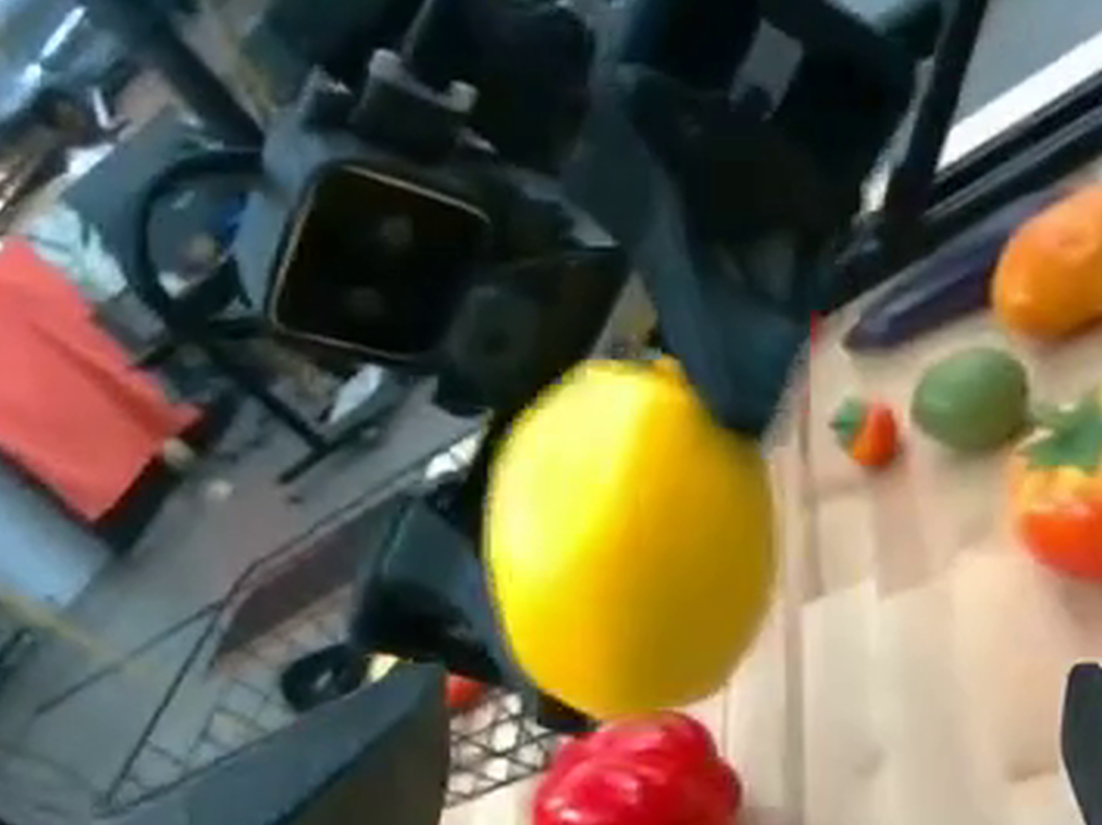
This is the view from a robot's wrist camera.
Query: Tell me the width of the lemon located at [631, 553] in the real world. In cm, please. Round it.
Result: 5 centimetres
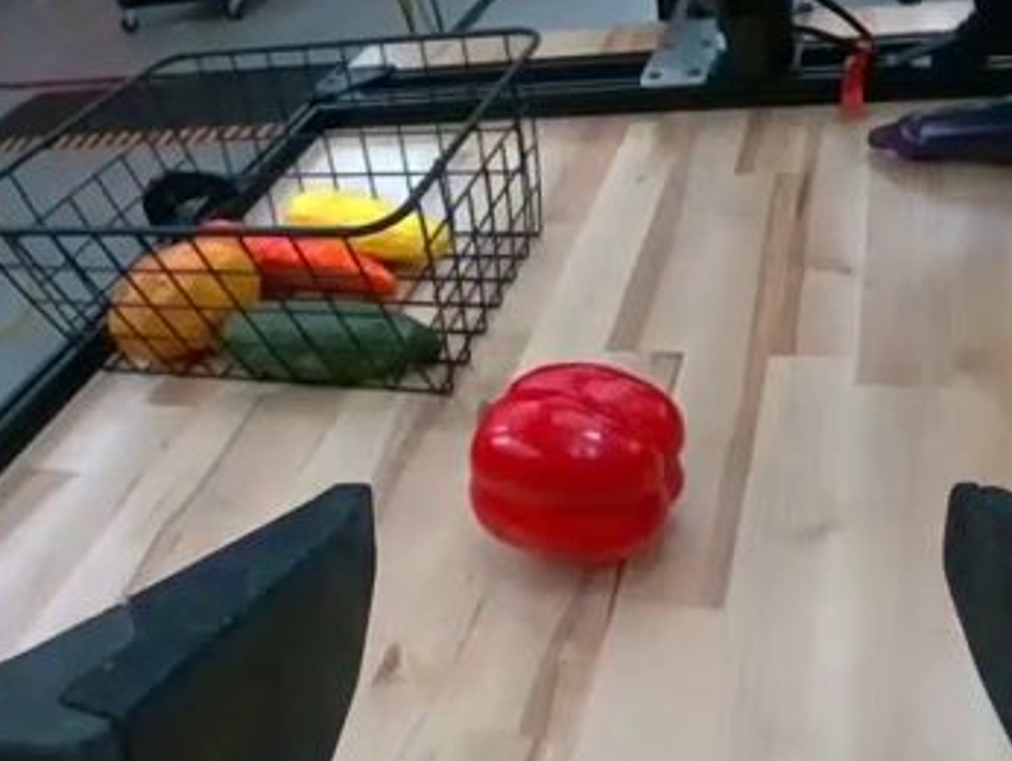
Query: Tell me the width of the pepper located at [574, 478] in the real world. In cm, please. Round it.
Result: 8 centimetres
